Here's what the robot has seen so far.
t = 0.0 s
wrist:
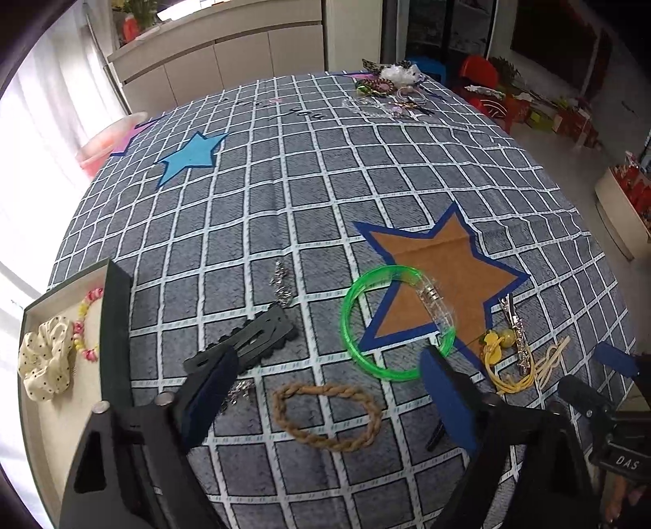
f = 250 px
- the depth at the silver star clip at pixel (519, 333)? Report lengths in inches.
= 5.6
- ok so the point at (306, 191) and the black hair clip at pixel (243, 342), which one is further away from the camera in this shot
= point at (306, 191)
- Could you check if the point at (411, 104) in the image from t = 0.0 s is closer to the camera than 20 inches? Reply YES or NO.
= YES.
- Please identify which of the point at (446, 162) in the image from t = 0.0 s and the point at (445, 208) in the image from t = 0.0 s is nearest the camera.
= point at (445, 208) in the image from t = 0.0 s
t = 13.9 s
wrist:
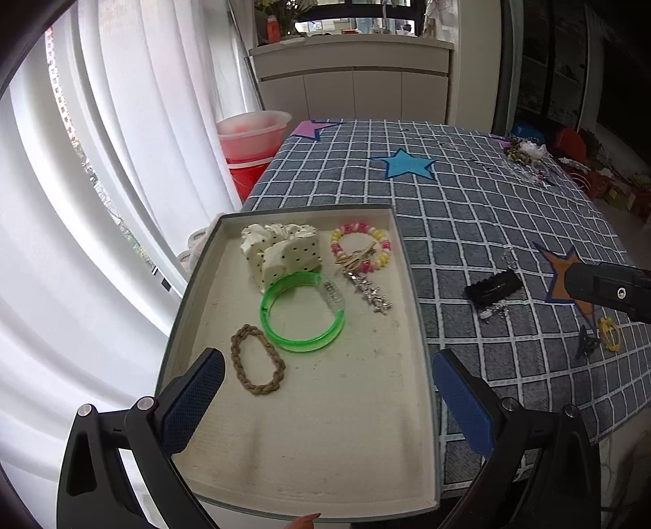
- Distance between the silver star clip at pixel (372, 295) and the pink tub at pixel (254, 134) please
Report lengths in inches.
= 38.4
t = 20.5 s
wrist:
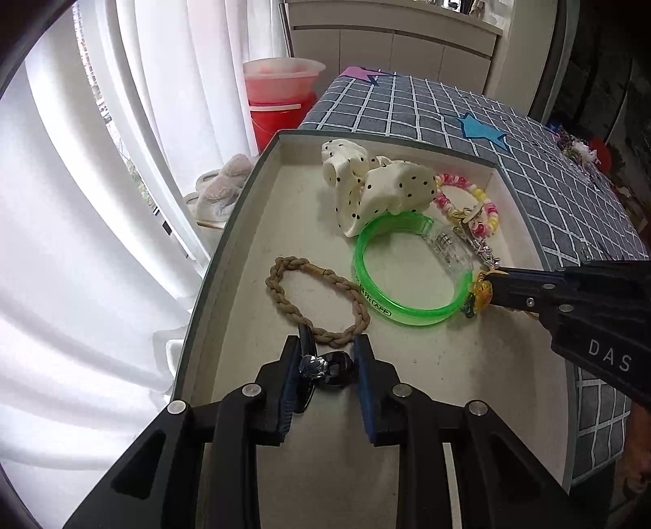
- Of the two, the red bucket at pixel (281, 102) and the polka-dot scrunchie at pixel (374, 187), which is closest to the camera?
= polka-dot scrunchie
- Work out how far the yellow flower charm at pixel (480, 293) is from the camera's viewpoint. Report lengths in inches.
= 4.9
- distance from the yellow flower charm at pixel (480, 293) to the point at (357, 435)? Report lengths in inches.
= 4.0
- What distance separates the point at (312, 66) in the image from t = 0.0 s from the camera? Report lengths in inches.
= 40.6
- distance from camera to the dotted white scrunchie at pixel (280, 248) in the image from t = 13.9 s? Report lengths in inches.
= 8.4
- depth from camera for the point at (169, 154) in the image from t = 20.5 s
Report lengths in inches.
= 21.2
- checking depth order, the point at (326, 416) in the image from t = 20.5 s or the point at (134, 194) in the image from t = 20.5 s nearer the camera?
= point at (326, 416) in the image from t = 20.5 s
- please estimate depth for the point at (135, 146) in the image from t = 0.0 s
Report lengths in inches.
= 12.7
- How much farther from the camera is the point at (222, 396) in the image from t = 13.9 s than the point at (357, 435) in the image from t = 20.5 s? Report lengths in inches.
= 3.0
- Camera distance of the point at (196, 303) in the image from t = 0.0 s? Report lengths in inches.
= 6.7
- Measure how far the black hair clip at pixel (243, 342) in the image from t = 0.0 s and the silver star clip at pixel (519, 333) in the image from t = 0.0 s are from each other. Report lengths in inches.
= 7.6
